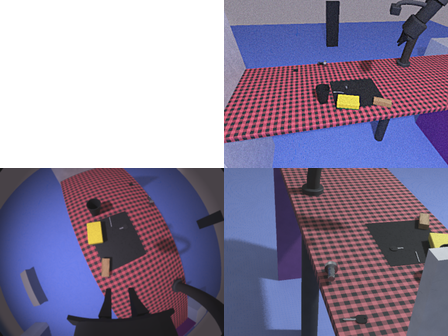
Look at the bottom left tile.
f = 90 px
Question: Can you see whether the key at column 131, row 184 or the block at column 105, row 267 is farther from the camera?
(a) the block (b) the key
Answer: (b) the key

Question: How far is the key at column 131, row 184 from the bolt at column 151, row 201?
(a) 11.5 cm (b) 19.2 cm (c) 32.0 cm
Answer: (b) 19.2 cm

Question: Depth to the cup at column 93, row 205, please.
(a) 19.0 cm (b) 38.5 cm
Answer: (b) 38.5 cm

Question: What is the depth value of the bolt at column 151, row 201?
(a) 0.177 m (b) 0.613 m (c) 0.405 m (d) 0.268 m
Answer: (c) 0.405 m

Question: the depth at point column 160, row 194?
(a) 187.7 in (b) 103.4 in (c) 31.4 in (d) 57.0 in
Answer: (d) 57.0 in

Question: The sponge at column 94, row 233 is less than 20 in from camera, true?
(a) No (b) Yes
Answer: (b) Yes

